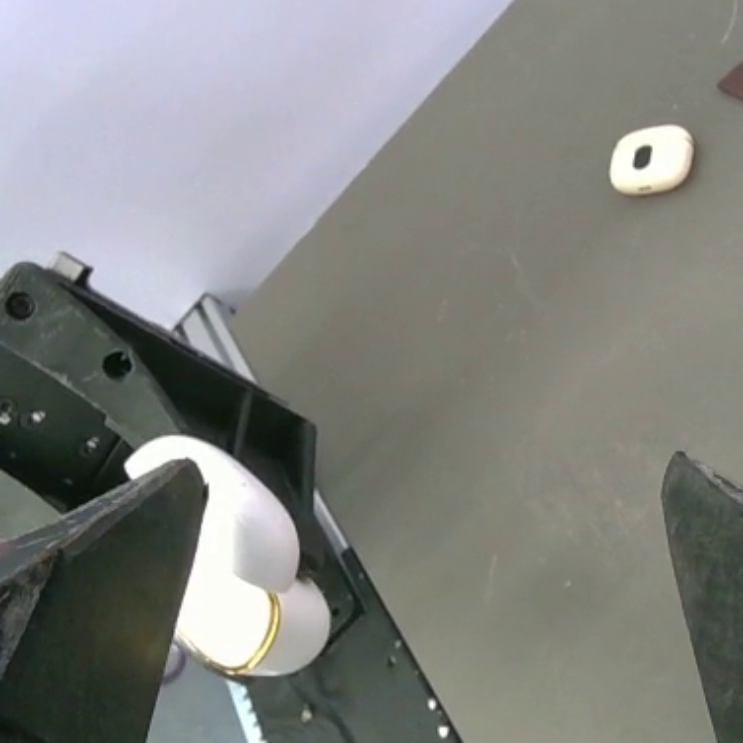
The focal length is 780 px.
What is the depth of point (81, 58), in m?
0.601
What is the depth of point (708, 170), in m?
0.494
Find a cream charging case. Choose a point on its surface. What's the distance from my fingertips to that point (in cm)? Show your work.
Where the fingertips would meet: at (433, 476), depth: about 14.9 cm
Cream charging case: at (653, 158), depth: about 49.4 cm
Ahead = object depth - fingertip depth = 49.4 - 14.9 = 34.5 cm
Right of the fingertips: about 13.2 cm
Down from the fingertips: about -15.6 cm
Total distance = sqrt(ahead^2 + right^2 + down^2) = sqrt(34.5^2 + 13.2^2 + (-15.6)^2) = 40.1 cm
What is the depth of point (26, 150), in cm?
61.9
